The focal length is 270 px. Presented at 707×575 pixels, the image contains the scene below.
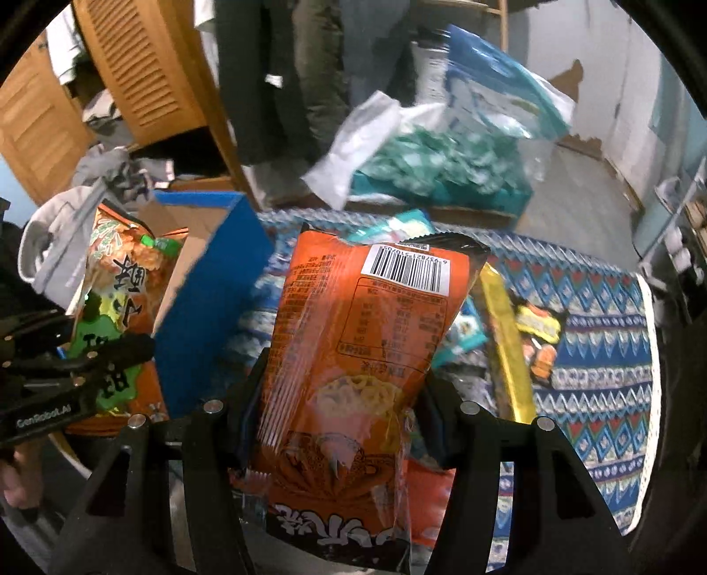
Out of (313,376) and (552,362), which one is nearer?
(313,376)

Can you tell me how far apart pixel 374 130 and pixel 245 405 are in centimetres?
49.8

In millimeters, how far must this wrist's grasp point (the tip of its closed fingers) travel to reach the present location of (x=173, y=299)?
186

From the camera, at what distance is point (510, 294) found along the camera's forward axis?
29.7 cm

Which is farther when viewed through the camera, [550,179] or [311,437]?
[550,179]

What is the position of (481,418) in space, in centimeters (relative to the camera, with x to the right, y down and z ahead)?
(4.2, 4.0, 6.8)

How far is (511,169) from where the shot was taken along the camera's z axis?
0.36 m

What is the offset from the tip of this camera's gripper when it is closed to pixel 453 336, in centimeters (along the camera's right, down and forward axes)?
(10.5, 1.2, 11.5)

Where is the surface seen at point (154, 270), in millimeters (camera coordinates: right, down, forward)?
(-125, -10, 151)

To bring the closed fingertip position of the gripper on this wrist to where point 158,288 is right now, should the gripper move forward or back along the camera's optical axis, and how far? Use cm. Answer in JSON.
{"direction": "forward", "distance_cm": 2.4}

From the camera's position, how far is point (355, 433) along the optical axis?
78mm

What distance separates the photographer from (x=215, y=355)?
29.8 centimetres

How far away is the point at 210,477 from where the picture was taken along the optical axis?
48 mm

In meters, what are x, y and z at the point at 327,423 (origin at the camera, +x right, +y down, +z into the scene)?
(-0.005, 0.044, 0.080)

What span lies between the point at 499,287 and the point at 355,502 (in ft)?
0.87

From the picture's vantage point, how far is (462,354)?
256 mm

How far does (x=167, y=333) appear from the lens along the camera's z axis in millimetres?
219

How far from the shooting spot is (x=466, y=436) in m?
0.07

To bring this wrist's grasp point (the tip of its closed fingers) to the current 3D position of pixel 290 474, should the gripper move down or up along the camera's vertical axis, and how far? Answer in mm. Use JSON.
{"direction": "down", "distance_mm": 25}

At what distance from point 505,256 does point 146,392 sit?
1.323ft

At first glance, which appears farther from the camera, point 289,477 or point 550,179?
point 550,179

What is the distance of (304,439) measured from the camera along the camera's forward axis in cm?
7.8

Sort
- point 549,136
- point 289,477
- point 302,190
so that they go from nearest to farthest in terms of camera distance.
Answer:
point 289,477
point 549,136
point 302,190

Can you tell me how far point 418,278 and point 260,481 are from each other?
0.09m

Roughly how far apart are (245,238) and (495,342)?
0.988ft

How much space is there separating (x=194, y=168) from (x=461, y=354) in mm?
1123

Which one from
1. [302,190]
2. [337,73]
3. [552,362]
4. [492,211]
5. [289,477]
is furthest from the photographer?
[302,190]
